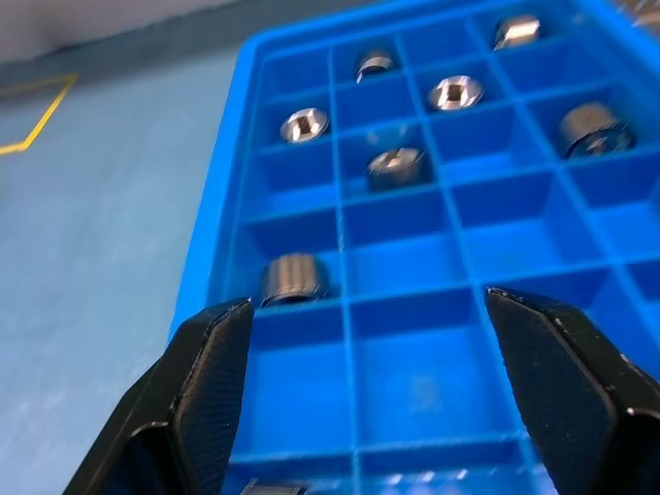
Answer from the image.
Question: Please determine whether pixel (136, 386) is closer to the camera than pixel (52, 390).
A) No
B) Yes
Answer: B)

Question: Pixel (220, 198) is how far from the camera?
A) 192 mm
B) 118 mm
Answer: A)

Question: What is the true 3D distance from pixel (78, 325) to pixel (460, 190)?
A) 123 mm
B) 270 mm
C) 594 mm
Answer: B)

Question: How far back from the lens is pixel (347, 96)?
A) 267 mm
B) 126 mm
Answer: A)

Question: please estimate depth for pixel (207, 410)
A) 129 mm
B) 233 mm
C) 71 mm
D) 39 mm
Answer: C)

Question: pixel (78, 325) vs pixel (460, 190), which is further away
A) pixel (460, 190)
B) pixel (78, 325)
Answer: B)

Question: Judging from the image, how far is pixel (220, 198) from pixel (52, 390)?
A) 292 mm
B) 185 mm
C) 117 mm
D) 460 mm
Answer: B)

